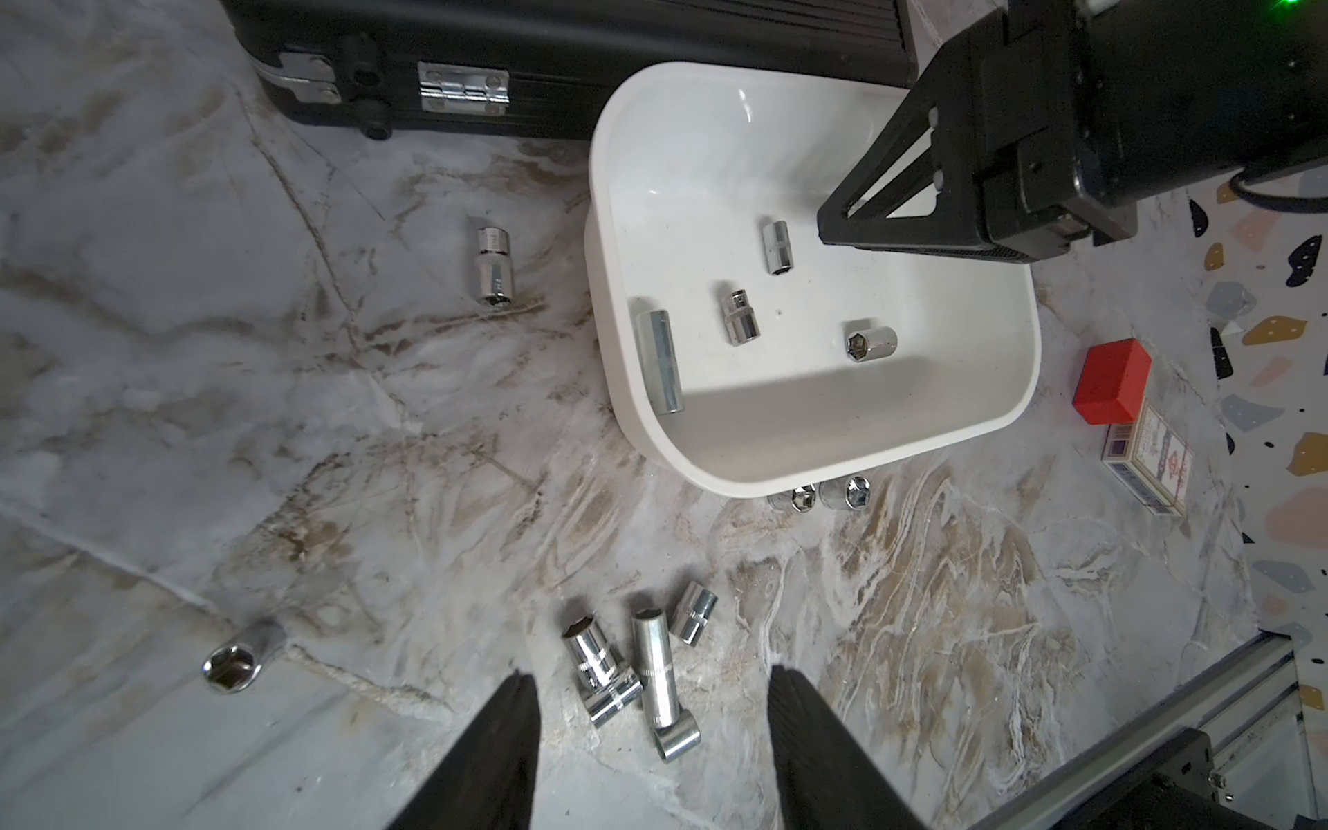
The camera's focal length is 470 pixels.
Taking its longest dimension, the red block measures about 65mm.
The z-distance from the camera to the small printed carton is 379mm.
